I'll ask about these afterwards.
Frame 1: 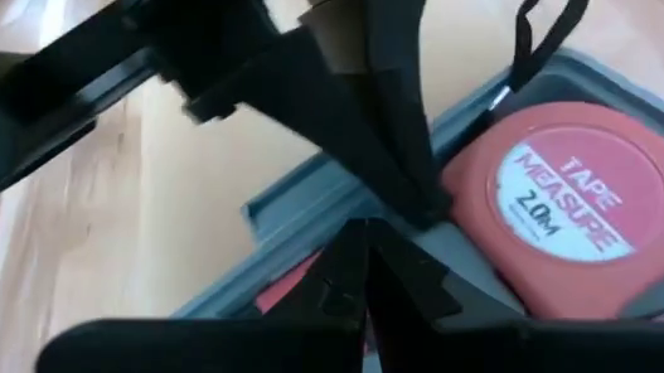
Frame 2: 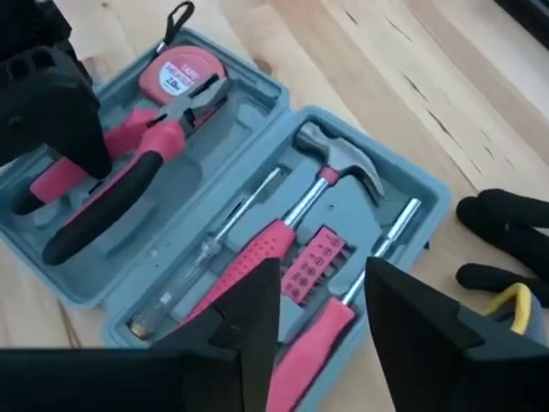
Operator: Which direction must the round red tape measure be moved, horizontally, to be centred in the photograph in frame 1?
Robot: Left
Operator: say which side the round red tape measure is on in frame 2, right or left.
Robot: Left
